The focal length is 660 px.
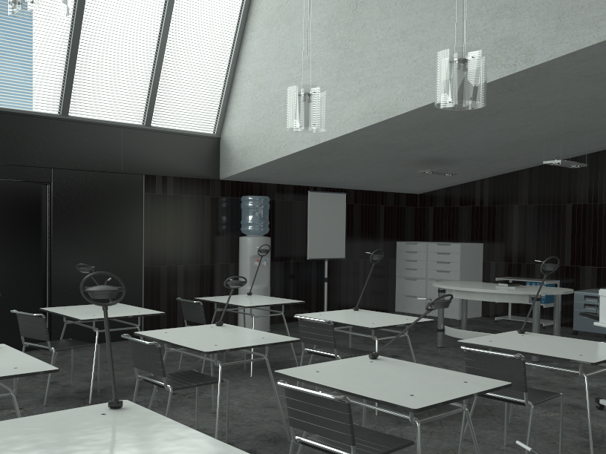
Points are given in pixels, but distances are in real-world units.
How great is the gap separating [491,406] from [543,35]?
296cm

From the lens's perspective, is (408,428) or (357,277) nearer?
(408,428)

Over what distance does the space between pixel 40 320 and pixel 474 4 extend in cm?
442

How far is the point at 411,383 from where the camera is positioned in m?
2.96

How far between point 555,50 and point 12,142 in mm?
5358

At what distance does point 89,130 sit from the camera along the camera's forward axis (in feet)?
24.7

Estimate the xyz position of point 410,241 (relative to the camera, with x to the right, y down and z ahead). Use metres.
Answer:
(1.83, 0.25, 11.14)

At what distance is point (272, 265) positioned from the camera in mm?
9232

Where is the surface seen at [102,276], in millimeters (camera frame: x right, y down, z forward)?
(-2307, 570, 7647)

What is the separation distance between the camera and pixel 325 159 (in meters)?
7.98

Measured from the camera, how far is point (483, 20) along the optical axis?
567 centimetres

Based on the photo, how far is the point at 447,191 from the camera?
10810 mm

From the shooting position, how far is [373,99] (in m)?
6.60

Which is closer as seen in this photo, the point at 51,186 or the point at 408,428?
the point at 408,428

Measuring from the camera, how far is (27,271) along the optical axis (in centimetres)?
709

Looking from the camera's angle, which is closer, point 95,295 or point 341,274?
point 95,295

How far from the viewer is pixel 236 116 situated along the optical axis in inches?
331

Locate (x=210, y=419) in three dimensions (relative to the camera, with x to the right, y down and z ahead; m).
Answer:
(-0.65, 1.36, 4.64)

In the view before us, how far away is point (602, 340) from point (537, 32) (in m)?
4.55

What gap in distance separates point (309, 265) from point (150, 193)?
272 cm

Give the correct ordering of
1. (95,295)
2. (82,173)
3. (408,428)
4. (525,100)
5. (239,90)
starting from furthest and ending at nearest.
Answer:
(239,90), (82,173), (525,100), (408,428), (95,295)

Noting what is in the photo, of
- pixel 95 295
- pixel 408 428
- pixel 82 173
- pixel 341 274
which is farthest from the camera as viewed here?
pixel 341 274

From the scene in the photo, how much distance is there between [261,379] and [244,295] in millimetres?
1200
